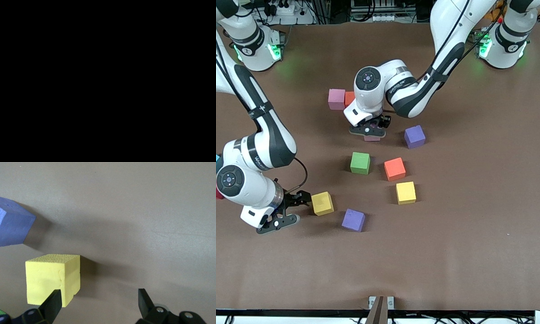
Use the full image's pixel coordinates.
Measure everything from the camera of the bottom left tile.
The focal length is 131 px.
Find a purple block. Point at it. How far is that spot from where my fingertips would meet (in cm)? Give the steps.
Where the fingertips would meet: pixel (100, 291), depth ≈ 16.4 cm
Purple block: pixel (14, 226), depth ≈ 19.9 cm
Forward = object depth - fingertip depth = 19.9 - 16.4 = 3.5 cm
Right of the fingertips ≈ -13.5 cm
Down from the fingertips ≈ -8.6 cm
Straight-line distance = √(forward² + right² + down²) = √(3.5² + (-13.5)² + (-8.6)²) = 16.4 cm
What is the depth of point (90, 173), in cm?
21.4
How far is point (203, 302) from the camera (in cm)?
20.7
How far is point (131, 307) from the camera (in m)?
0.225
